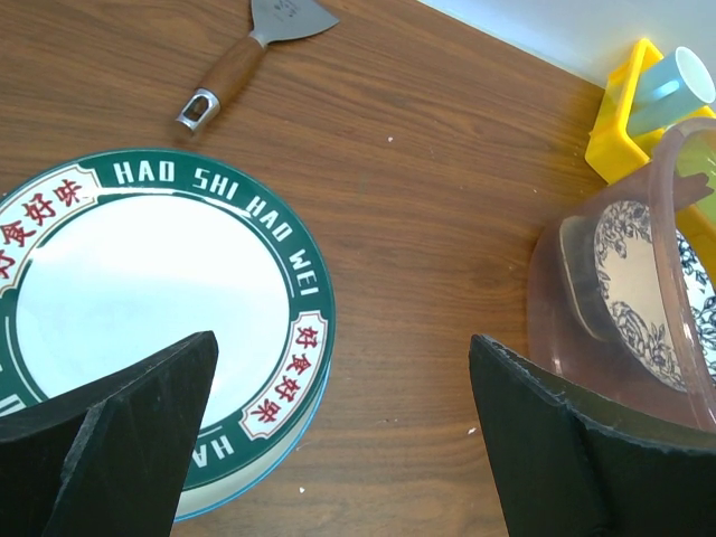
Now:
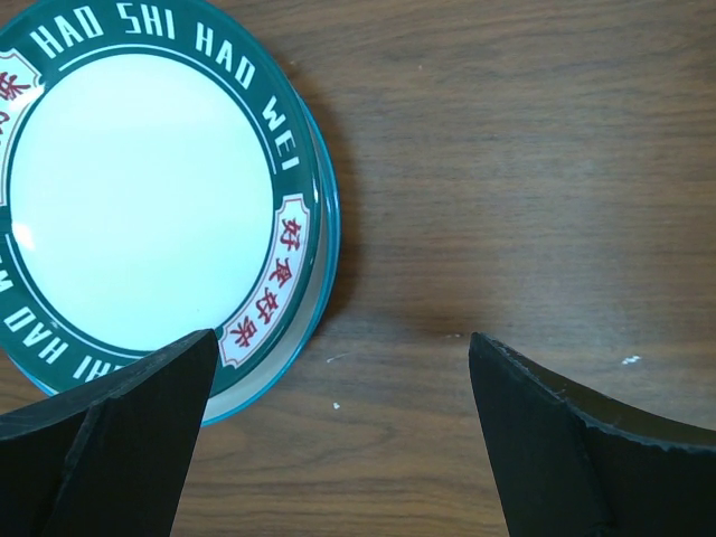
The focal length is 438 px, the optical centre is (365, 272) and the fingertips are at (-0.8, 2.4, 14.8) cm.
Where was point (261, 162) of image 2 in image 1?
[281, 289]
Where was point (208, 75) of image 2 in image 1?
[251, 228]
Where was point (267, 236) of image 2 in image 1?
[283, 339]
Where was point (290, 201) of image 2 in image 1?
[306, 316]
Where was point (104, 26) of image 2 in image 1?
[177, 177]
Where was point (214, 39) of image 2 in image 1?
[264, 208]
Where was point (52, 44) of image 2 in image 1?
[126, 175]
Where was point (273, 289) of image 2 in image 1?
[292, 376]
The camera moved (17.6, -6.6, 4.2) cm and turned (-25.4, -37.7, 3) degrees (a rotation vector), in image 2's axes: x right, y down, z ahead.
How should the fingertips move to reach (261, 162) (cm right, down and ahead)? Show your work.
Same point in image 1: (281, 289)
Lens distortion: small
Corrected for the turn = (281, 289) rotated by (25.4, 37.7, -3) degrees = (594, 63)
Disparity in x = 594 − 261 = 333 px
Pixels from centre = 594 − 365 = 229 px
Depth = (focal length × move right − pixels from centre × move ahead) ÷ disparity = (438 × 17.6 − 229 × 4.2) ÷ 333 = (7708.8 − 961.8) ÷ 333 = 6747 ÷ 333 = 20.3 cm
Right of the camera = (x − centre x) × depth ÷ focal length = (261 − 365) × 20.3 ÷ 438 = -4.8 cm
Down from the camera = (y − centre y) × depth ÷ focal length = (162 − 272) × 20.3 ÷ 438 = -5.1 cm
From the fingertips = (right, down, depth) − fingertips = (-4.8, -5.1, 20.3) − (-0.8, 2.4, 14.8) = (-4.0, -7.5, 5.5) cm
Between the fingers? no
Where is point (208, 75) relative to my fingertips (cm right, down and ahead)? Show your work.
Same point in image 1: (251, 228)
Lens distortion: small
Corrected for the turn = (251, 228) rotated by (25.4, 37.7, -3) degrees = (555, -11)
Disparity in x = 555 − 208 = 347 px
Pixels from centre = 555 − 365 = 190 px
Depth = (focal length × move right − pixels from centre × move ahead) ÷ disparity = (438 × 17.6 − 190 × 4.2) ÷ 347 = (7708.8 − 798) ÷ 347 = 6910.8 ÷ 347 = 19.9 cm
Right of the camera = (x − centre x) × depth ÷ focal length = (208 − 365) × 19.9 ÷ 438 = -7.1 cm
Down from the camera = (y − centre y) × depth ÷ focal length = (75 − 272) × 19.9 ÷ 438 = -9.0 cm
From the fingertips = (right, down, depth) − fingertips = (-7.1, -9.0, 19.9) − (-0.8, 2.4, 14.8) = (-6.3, -11.4, 5.1) cm
Between the fingers? no
